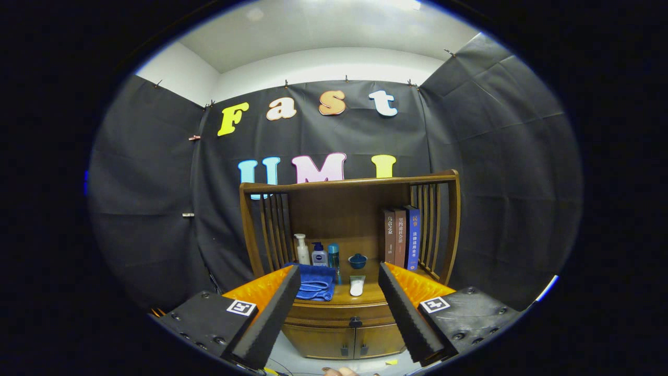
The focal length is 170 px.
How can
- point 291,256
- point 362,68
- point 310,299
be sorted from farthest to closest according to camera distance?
point 362,68 > point 291,256 > point 310,299

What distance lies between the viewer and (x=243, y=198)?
384mm

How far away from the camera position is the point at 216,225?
1.024 metres

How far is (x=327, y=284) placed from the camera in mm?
428

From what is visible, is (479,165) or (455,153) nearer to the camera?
(479,165)

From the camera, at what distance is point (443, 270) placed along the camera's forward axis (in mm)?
377

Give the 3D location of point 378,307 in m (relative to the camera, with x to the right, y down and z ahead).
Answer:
(0.110, 0.353, 0.362)

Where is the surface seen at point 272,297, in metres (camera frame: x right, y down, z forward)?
(-0.041, 0.072, 0.081)

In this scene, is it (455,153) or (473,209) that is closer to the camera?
(473,209)

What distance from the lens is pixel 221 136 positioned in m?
1.072

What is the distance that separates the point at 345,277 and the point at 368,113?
1.229 meters

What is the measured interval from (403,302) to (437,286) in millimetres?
28

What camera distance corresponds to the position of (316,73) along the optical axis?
1183mm

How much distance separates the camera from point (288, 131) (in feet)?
3.693

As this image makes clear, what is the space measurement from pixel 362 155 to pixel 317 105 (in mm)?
586

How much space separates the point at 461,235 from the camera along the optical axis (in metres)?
0.861

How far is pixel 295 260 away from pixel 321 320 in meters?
0.342
